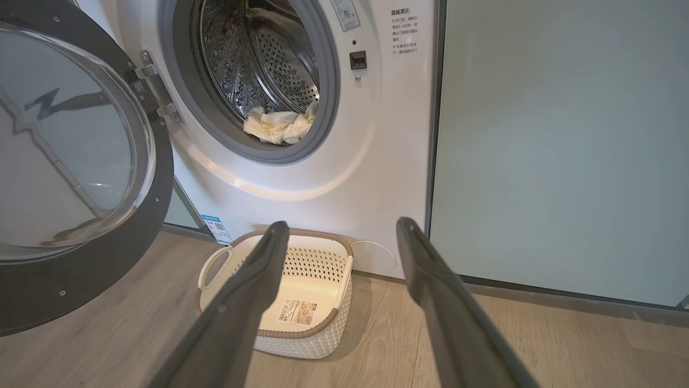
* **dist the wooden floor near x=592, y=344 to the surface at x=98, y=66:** 0.976 m
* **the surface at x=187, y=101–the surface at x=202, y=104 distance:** 0.026 m
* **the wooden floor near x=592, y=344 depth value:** 0.459 m
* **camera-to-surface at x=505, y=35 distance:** 0.271 m
